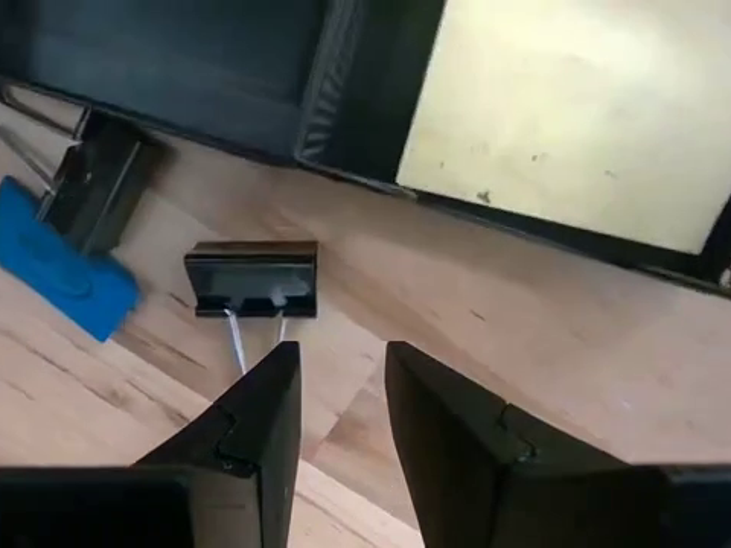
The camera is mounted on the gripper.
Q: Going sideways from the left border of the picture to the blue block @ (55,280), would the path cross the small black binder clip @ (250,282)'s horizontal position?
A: no
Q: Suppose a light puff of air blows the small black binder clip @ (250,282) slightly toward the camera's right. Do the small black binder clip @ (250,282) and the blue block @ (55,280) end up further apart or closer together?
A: further apart
